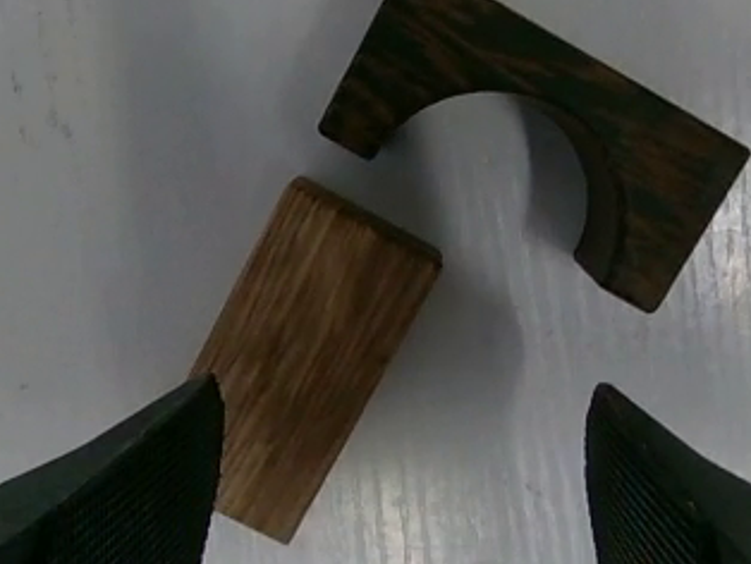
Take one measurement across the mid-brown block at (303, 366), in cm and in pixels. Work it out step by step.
Actual size ≈ 2.9 cm
Edge pixels: (218, 321), (368, 401)
Size in pixels = √((368 - 218)² + (401 - 321)²) = 170 px
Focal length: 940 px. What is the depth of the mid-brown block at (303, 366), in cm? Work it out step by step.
Depth = focal length · actual size / size in pixels = 940 · 2.9 / 170 = 16.0 cm
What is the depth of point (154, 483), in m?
0.118
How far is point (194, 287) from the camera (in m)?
0.172
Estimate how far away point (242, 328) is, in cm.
15.9
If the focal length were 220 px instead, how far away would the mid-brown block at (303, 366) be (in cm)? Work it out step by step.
Depth = focal length · actual size / size in pixels = 220 · 2.9 / 170 = 3.8 cm
